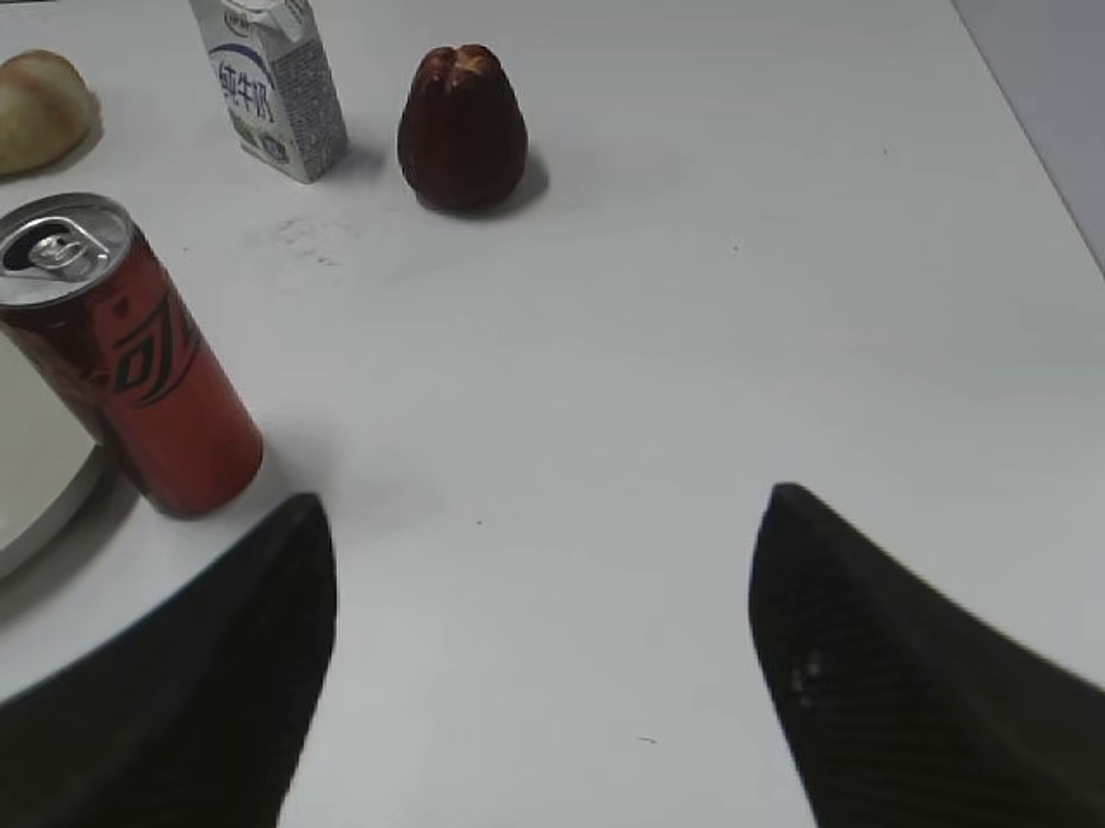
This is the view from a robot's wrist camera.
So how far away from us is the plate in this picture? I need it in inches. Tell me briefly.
15.1 inches, roughly.
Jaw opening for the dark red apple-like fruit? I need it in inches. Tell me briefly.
Probably around 2.7 inches.
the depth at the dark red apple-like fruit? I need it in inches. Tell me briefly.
That's 17.4 inches.
